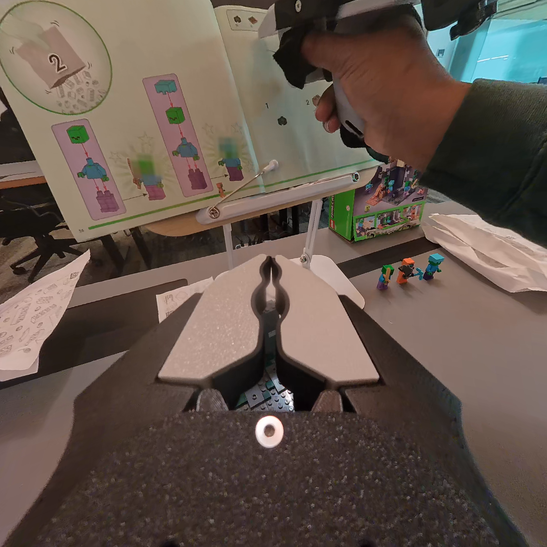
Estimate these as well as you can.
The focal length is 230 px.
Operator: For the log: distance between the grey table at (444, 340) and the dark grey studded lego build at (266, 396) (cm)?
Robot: 23.2 cm.
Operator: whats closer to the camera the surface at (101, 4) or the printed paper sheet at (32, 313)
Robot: The surface at (101, 4).
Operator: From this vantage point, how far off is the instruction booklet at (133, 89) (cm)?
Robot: 19.5 cm.
